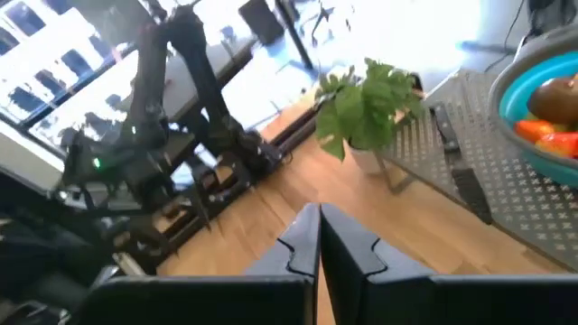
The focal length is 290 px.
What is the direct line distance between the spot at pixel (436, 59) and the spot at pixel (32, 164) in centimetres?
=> 366.3
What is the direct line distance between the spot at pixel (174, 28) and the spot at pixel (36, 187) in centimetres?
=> 38.4
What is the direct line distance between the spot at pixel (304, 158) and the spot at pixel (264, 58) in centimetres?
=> 310.8
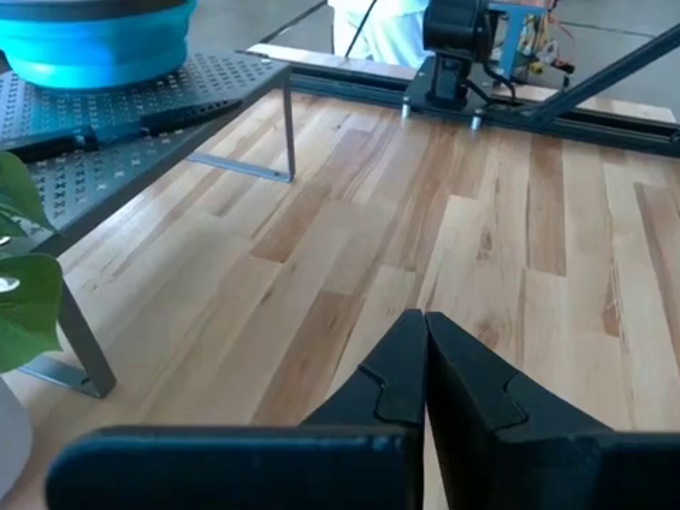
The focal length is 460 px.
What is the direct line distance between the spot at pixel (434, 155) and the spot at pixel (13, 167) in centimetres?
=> 47.0
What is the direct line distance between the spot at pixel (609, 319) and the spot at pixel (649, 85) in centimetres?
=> 325.8
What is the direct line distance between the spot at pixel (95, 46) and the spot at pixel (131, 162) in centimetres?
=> 10.6
